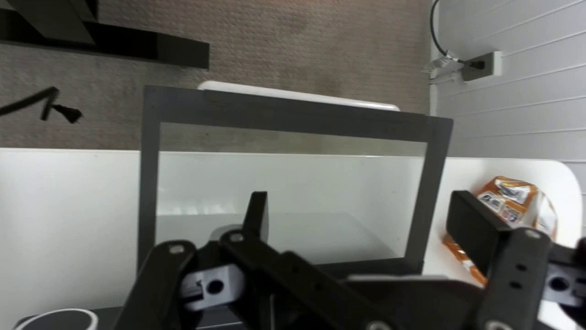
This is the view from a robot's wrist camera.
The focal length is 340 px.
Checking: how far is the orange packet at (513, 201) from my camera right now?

0.407 meters

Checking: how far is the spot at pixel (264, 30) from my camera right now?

1.105 meters

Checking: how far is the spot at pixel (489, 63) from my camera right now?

1.108 meters

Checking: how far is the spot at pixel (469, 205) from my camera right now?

0.140 meters

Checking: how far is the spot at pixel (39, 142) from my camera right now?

0.909 meters

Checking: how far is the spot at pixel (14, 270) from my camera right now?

0.258 meters

